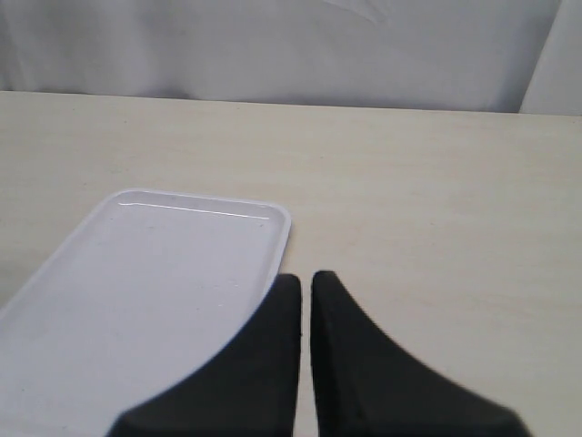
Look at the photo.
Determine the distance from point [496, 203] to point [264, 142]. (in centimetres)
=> My estimate is 29.1 cm.
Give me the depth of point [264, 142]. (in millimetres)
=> Around 597 mm.
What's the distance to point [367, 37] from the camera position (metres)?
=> 0.652 m or so.
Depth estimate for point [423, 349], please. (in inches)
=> I'd estimate 13.2 in.
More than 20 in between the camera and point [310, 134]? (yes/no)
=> yes
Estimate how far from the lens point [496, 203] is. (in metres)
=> Maybe 0.486 m.
